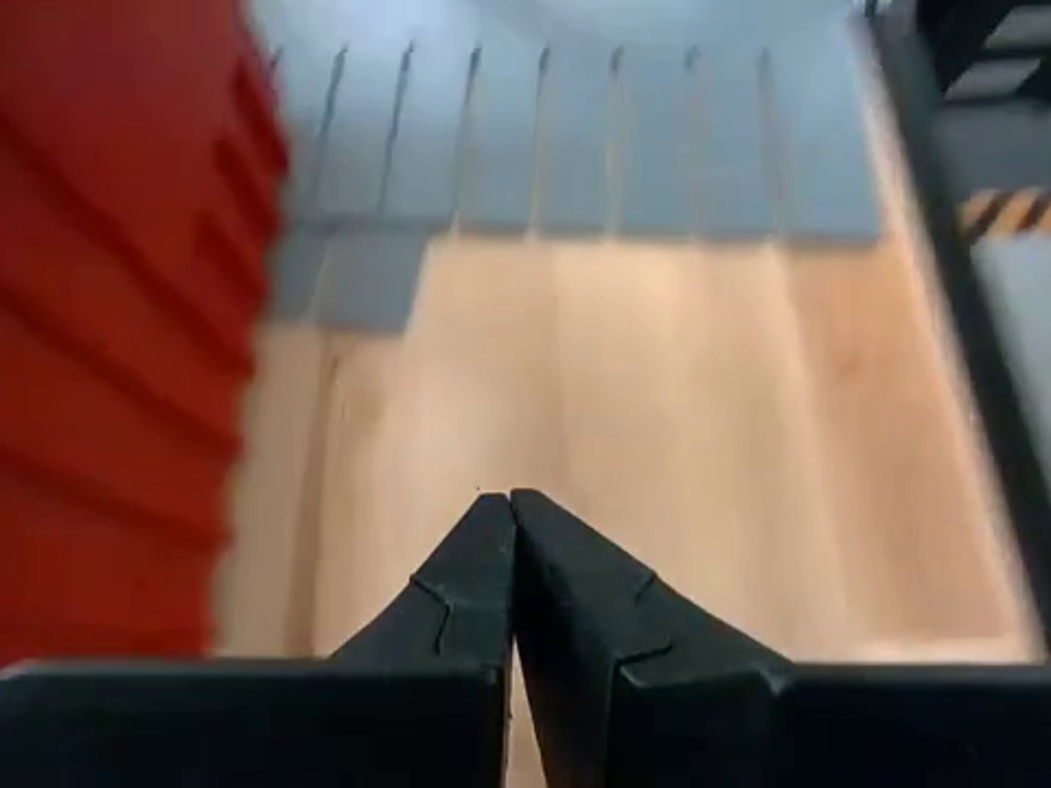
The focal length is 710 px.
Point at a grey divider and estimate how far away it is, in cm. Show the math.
Position in the image: (822, 132)
Endpoints: (777, 135), (866, 129)
Span in pixels = √((866 − 777)² + (135 − 129)²) = 89 px
Real span ≈ 3.7 cm
Depth = focal length × real span / span in pixels = 710 × 3.7 / 89 = 29.5 cm
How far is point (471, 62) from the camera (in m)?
0.335
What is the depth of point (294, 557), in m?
0.257
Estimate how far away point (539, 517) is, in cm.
9.1
